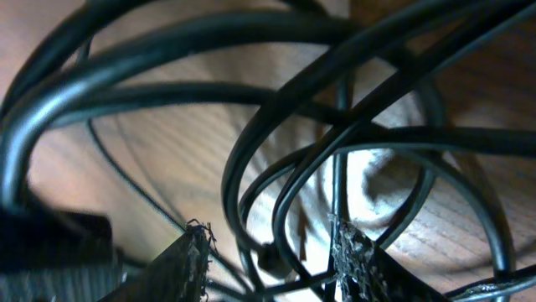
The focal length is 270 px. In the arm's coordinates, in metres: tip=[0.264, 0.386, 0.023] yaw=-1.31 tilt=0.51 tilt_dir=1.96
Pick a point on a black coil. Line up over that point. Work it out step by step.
Black coil: at (32, 111)
Spot straight below the gripper: (301, 198)
Offset right in the image ≈ -0.026 m
Offset up in the image ≈ 0.059 m
Image right, in the arm's axes = (cos(yaw), sin(yaw)) = (cos(-1.31), sin(-1.31)) = (0.258, -0.966)
Image up, in the arm's axes = (-sin(yaw), cos(yaw)) = (0.966, 0.258)
Move = offset right · image right + offset up · image up = -0.026 · (0.258, -0.966) + 0.059 · (0.966, 0.258) = (0.050, 0.040) m
Target = tip + move = (0.264, 0.386) + (0.050, 0.040) = (0.314, 0.426) m
Length of the move = √(0.050² + 0.040²) = 0.064 m
Lined up before the move (within 0.02 m)? 0.064 ≥ 0.02, so no
